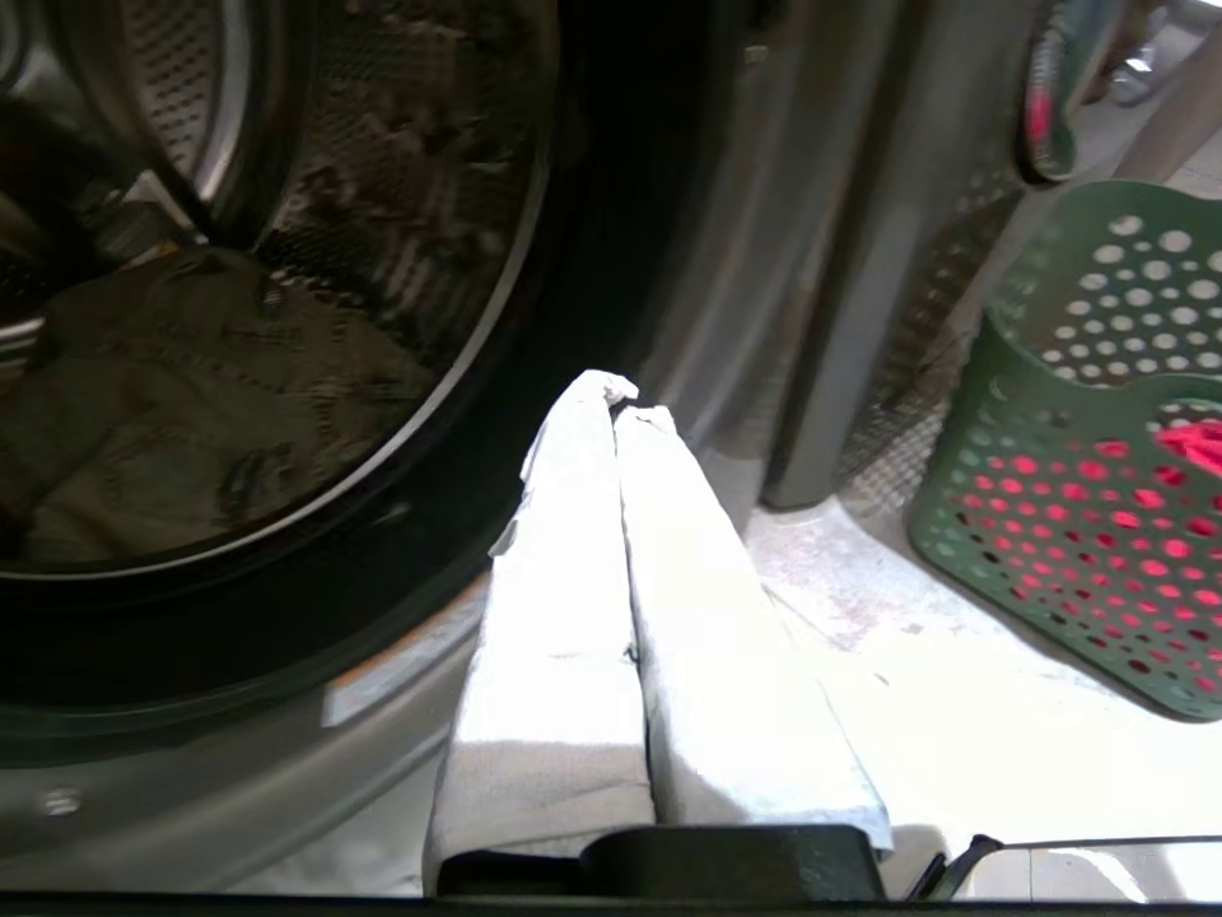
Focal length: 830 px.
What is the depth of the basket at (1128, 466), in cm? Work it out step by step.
Actual size ≈ 44.3 cm
Edge pixels: (1128, 182), (1128, 692)
Apparent size = 692 − 182 = 510 px
Depth = focal length × actual size ÷ apparent size = 830 × 44.3 ÷ 510 = 72.1 cm
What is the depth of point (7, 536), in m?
0.483
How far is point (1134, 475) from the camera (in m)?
0.575
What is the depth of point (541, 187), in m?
0.476
